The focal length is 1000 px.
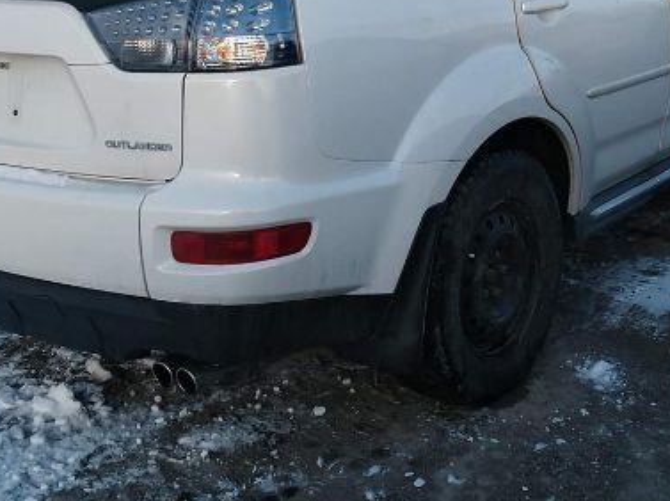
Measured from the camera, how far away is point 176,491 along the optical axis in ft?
9.00

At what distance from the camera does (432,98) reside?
8.48 feet

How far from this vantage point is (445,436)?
2943 mm

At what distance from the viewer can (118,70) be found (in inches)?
90.4

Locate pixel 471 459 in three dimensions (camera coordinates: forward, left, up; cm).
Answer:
(282, -38, -57)

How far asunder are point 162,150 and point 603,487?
1.43 m

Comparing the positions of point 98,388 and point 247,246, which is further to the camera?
point 98,388

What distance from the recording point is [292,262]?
2.38 m

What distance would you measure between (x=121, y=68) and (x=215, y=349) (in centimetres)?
69

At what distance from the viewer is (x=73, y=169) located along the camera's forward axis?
7.95 feet

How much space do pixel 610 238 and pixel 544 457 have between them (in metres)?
1.88

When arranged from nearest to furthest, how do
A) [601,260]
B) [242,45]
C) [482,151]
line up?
[242,45], [482,151], [601,260]

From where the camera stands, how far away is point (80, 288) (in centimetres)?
248

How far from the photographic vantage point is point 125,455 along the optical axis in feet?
9.55

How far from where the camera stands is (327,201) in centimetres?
238

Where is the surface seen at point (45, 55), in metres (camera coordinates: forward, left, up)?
(2.40, 0.68, 0.46)

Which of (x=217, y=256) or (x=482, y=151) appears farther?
(x=482, y=151)

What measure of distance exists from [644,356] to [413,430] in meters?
0.90

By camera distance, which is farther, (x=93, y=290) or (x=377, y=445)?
(x=377, y=445)

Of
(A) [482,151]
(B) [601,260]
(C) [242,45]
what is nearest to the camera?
(C) [242,45]

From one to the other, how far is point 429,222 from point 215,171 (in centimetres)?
64

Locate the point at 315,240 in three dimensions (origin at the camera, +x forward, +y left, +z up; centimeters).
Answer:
(240, 4, 3)

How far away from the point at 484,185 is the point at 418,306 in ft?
1.29
